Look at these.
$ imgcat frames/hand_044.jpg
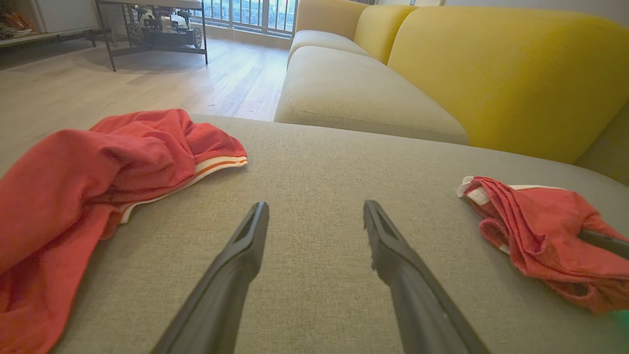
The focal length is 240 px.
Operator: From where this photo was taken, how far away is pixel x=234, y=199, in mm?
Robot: 245 mm
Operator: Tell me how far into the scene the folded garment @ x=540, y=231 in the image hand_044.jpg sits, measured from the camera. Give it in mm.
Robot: 212 mm
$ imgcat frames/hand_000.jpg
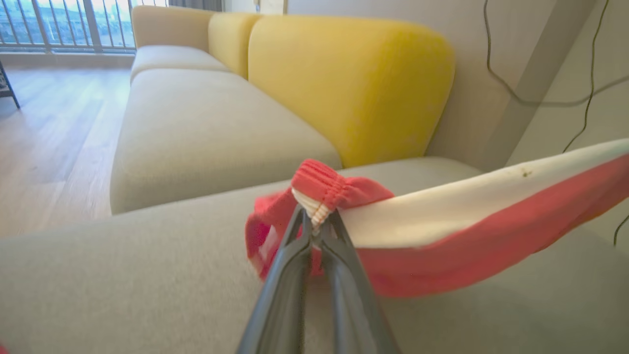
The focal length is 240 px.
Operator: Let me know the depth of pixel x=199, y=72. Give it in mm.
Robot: 1243 mm
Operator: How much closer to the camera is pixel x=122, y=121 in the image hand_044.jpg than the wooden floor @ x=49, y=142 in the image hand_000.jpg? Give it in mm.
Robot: 888 mm
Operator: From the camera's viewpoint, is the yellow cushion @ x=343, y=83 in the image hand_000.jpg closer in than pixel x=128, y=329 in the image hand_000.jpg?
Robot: nope
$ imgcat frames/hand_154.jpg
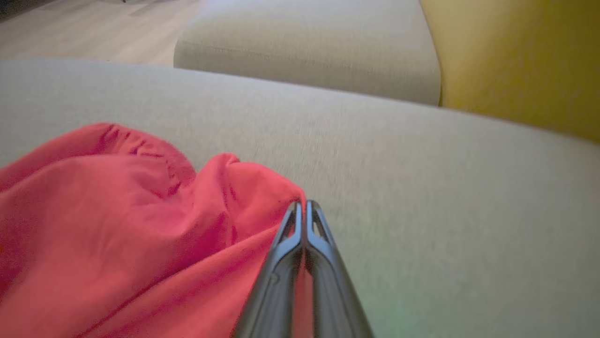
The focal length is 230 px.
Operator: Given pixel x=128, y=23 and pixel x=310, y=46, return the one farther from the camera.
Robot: pixel x=128, y=23
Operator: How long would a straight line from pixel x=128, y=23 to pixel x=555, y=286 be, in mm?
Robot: 2082 mm
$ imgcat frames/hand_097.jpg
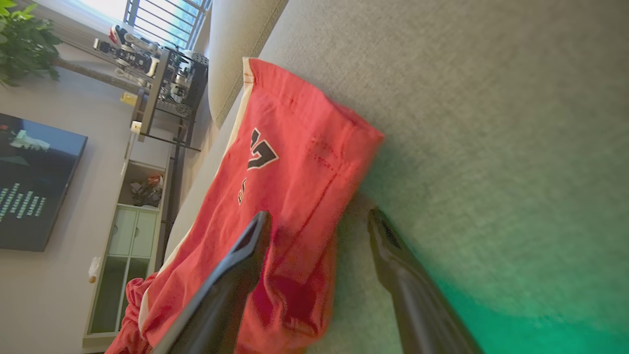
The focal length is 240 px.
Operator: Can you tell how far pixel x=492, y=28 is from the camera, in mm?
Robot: 71 mm
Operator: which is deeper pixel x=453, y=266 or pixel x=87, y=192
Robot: pixel x=87, y=192
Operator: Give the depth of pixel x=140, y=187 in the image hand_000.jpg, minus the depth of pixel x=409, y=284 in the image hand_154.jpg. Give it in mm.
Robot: 342 mm
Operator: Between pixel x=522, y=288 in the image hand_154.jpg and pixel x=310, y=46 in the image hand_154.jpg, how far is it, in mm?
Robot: 405 mm
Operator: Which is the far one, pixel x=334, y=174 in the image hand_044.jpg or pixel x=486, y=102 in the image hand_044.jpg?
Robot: pixel x=486, y=102 in the image hand_044.jpg
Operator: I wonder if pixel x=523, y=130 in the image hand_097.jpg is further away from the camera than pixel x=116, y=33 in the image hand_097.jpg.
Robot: nope
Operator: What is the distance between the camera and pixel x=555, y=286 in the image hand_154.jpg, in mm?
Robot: 131 mm
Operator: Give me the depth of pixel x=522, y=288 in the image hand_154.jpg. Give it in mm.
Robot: 128 mm
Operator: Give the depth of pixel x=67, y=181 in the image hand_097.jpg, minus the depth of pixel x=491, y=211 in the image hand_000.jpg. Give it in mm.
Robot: 1947 mm
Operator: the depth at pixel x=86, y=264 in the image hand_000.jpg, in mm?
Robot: 246 mm
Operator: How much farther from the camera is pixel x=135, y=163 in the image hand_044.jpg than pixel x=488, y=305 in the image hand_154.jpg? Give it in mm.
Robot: 74 mm
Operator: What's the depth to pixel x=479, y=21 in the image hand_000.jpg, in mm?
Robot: 650 mm
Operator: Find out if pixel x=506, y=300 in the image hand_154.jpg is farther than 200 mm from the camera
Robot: nope
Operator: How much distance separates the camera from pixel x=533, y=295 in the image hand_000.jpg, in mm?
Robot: 292 mm
